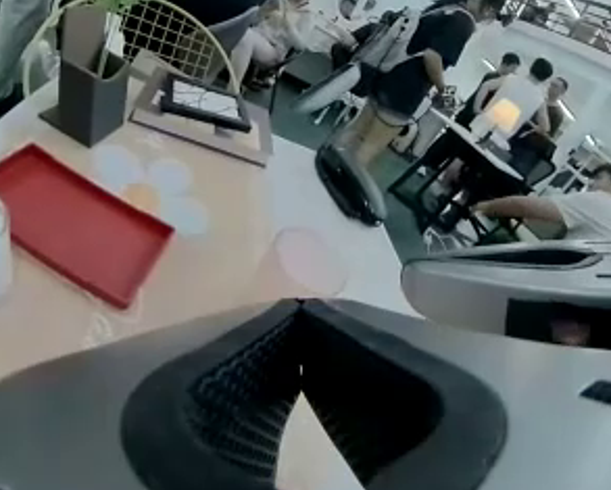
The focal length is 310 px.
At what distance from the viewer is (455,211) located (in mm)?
2453

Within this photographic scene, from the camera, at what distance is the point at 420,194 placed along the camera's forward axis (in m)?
2.634

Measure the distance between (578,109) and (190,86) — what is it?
4.751 meters

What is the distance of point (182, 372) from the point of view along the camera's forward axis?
7.2cm

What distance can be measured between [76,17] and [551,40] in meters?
5.735

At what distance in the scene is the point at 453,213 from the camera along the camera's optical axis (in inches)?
97.01

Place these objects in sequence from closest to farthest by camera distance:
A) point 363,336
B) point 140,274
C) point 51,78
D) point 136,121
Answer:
point 363,336
point 140,274
point 136,121
point 51,78

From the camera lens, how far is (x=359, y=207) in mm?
560

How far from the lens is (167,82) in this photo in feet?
1.446

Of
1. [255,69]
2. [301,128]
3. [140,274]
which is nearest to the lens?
[140,274]

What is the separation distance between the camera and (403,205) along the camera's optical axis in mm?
2501

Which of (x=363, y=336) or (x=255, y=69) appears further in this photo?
(x=255, y=69)

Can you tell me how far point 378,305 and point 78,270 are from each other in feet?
1.185

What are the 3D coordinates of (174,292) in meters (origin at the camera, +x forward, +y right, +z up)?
(0.299, -0.125, -0.050)

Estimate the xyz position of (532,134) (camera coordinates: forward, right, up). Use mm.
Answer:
(2437, 2132, 893)

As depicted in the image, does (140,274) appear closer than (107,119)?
Yes

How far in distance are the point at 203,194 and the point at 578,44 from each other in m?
5.491

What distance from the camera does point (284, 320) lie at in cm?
10.5

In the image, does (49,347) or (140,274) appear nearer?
(49,347)

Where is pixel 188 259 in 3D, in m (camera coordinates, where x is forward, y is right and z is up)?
(0.332, -0.124, -0.019)

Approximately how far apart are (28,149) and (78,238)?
12.6 centimetres

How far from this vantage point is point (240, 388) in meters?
0.087

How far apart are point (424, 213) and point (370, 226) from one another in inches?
80.32
